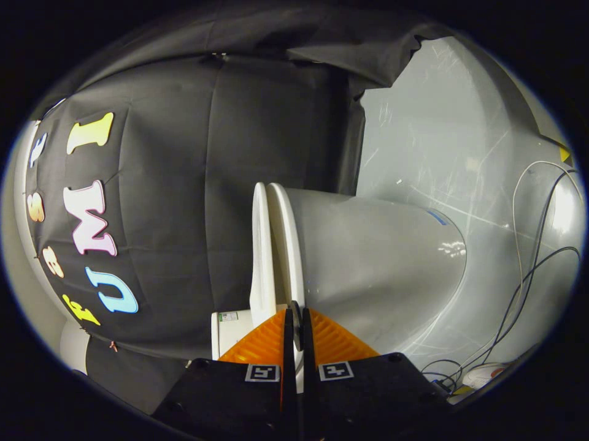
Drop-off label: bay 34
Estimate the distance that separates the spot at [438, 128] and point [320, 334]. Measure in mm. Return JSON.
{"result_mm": 581}
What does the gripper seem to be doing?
It seems to be reaching for or gripping the pale rim of a rounded grey object, perhaps to open or close it.
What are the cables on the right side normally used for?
Cables like these are normally used to carry power or data between devices.
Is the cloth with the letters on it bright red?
No, the cloth is black.
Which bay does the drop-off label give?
The drop-off label gives bay 34.
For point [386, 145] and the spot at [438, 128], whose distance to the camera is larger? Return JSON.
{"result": "point [386, 145]"}
